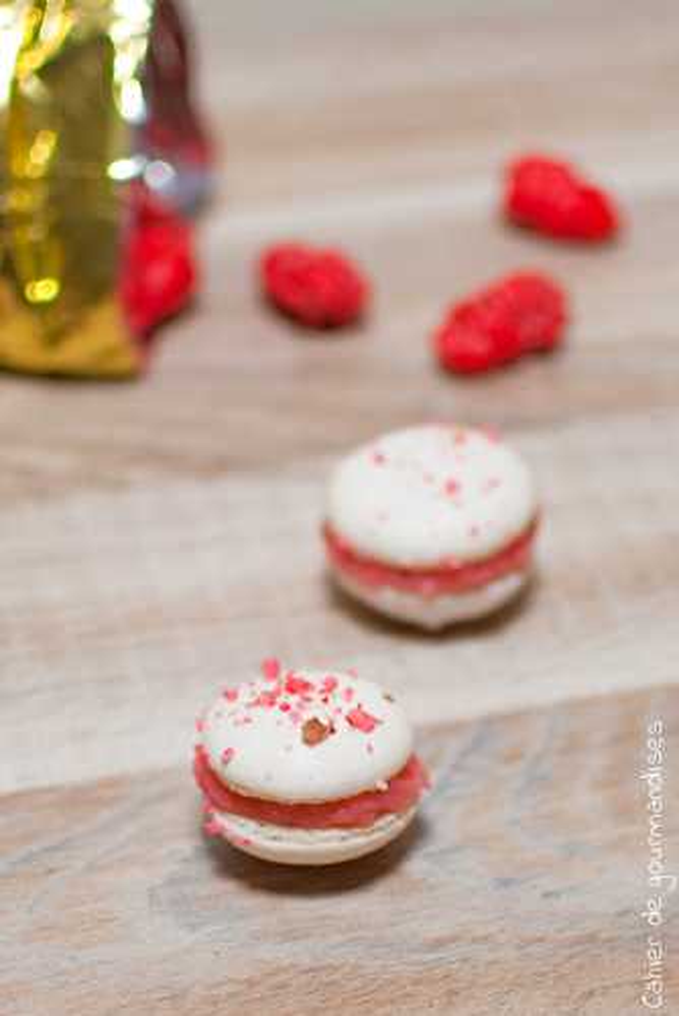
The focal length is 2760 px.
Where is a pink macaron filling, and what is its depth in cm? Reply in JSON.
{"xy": [316, 813], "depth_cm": 47.5}
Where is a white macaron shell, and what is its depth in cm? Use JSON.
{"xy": [285, 748], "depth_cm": 47.2}
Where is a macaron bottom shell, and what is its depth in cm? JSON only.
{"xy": [307, 838], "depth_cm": 47.6}
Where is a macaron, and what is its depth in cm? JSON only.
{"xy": [307, 767], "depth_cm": 47.0}
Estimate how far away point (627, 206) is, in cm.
68.0
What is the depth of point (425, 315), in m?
0.64
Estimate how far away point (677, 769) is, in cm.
50.9
